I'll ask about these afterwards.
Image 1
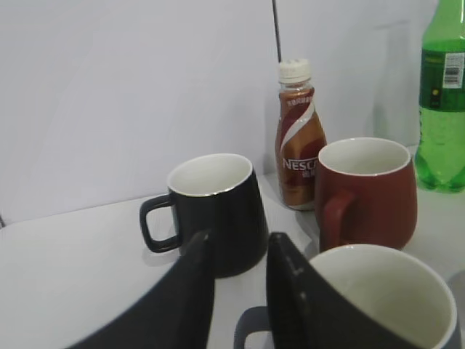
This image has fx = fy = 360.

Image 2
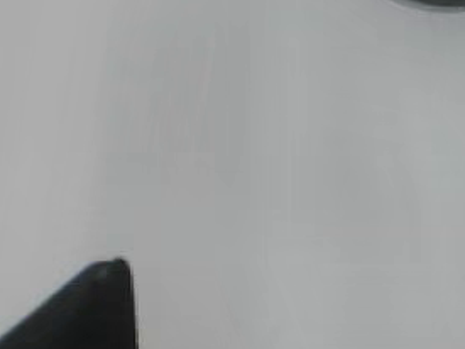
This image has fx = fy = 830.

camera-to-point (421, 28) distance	38.5 centimetres.
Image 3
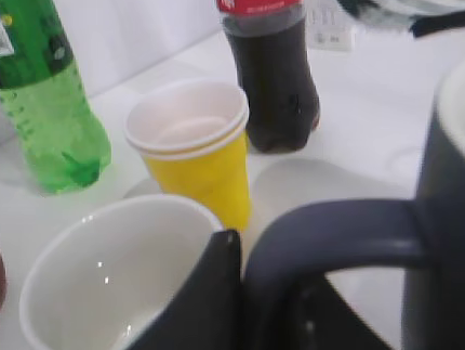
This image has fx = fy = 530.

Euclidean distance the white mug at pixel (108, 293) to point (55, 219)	15.2 centimetres.
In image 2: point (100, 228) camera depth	33.8 centimetres.
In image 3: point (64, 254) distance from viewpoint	22.9 centimetres.
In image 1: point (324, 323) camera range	6.8 centimetres.
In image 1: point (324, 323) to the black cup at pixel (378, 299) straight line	16.0 centimetres.
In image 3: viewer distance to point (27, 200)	40.5 centimetres.
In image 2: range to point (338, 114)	35.9 centimetres.
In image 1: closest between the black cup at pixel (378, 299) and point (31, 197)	The black cup at pixel (378, 299).
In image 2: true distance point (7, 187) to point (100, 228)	4.6 centimetres.
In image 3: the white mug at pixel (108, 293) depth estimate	24.7 centimetres.
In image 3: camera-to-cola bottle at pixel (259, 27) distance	32.8 centimetres.
